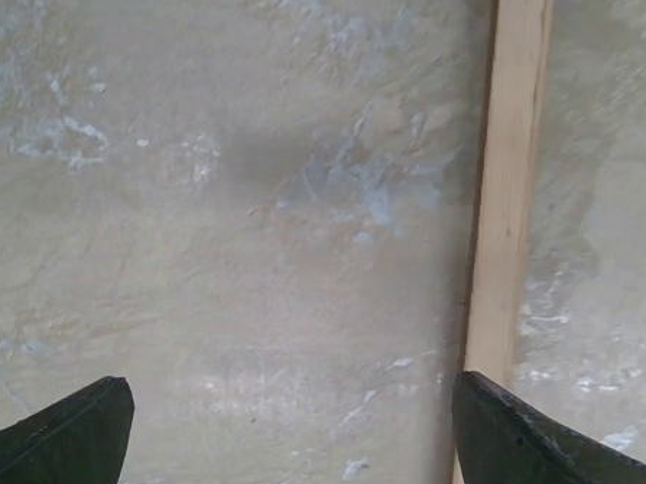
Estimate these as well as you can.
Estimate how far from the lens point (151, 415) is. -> about 25.4 cm
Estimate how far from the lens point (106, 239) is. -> about 23.9 cm
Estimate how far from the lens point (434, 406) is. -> about 25.2 cm
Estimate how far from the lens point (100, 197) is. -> about 23.6 cm
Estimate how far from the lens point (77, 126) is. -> about 23.0 cm
